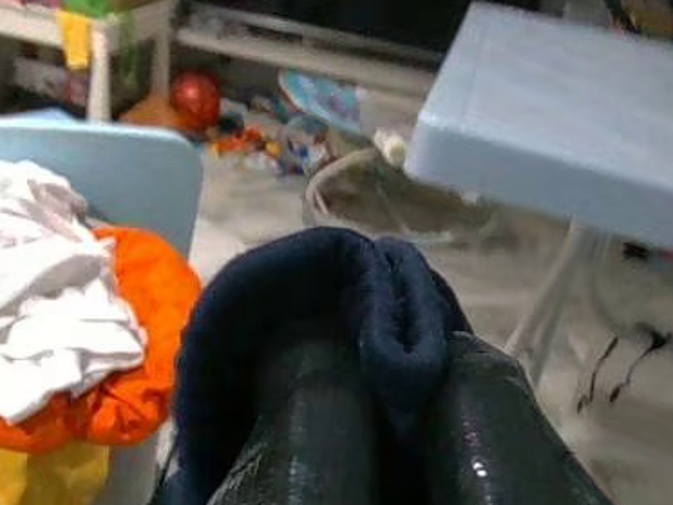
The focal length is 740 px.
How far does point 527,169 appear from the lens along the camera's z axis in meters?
0.489

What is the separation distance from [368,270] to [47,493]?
14.84 inches

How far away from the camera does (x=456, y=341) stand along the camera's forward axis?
0.081 m

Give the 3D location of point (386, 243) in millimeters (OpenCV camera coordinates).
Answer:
(6, -1, 94)

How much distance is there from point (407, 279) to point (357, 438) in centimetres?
2.5

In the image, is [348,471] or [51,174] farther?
[51,174]

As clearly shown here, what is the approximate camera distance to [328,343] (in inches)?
3.15

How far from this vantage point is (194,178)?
0.700m

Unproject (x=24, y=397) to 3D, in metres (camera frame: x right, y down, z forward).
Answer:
(-0.167, 0.078, 0.390)

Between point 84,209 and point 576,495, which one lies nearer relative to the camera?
point 576,495

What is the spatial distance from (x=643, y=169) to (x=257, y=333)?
0.463 meters

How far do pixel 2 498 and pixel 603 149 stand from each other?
434mm

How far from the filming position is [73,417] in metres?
0.409

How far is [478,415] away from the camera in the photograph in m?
0.067

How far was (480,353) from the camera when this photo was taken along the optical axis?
7.8 centimetres

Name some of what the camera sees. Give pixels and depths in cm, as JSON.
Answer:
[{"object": "dark navy garment", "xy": [295, 317], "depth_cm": 8.7}]

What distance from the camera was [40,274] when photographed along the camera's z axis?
0.463m

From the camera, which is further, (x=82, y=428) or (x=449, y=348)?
(x=82, y=428)
